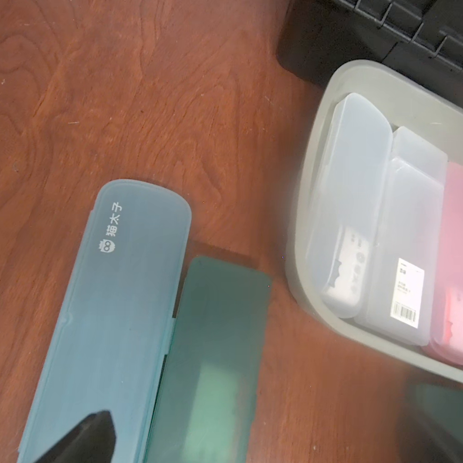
Would the gripper still be short of the light blue case @ (120, 297) after advancing 6 centimeters in the direction it points?

Yes.

teleop check: sideways distance from claw to the light blue case @ (120, 297)?

Something like 10.1 centimeters to the left.

